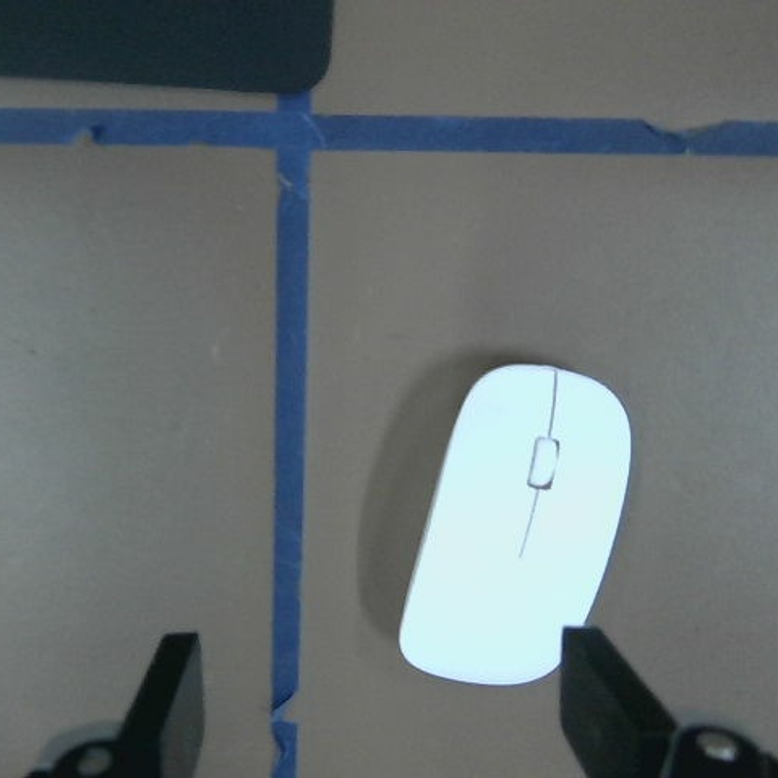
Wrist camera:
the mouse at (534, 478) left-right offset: Right: 5.3cm
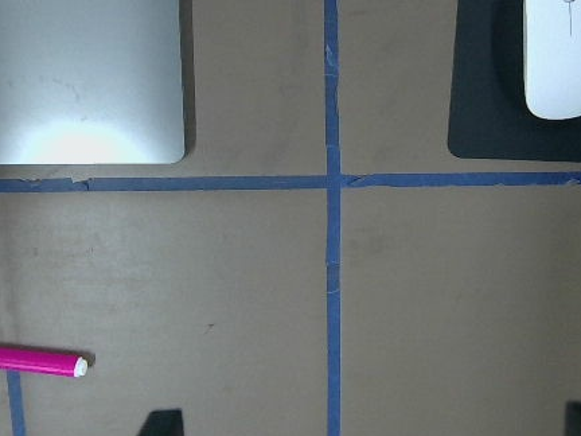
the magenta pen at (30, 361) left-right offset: Left: 23.5cm
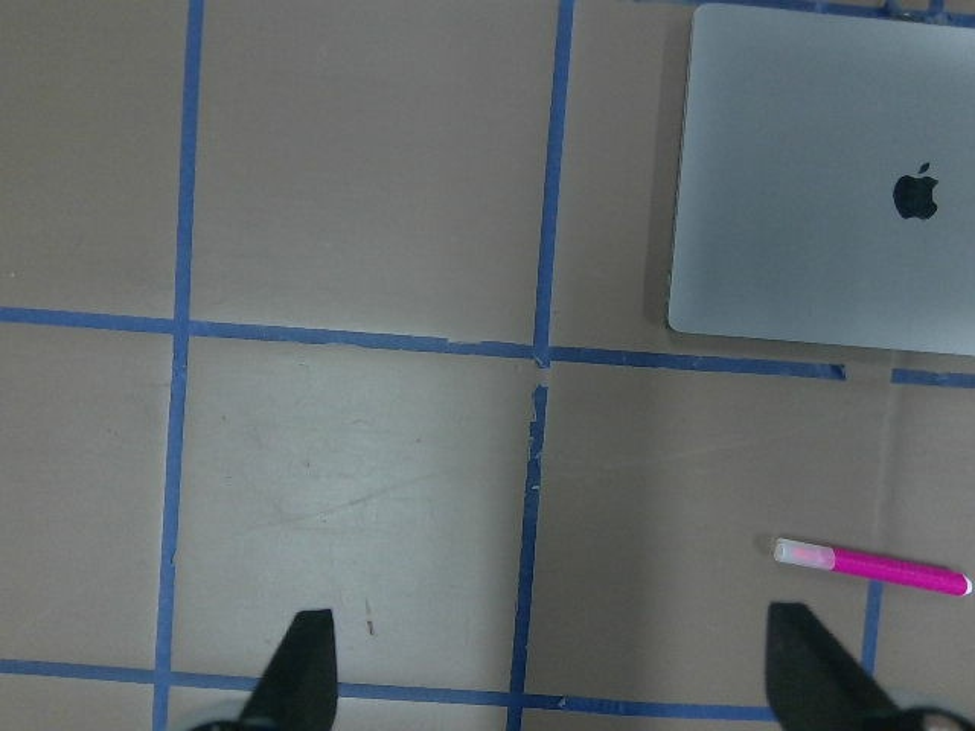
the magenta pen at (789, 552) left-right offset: Right: 18.8cm
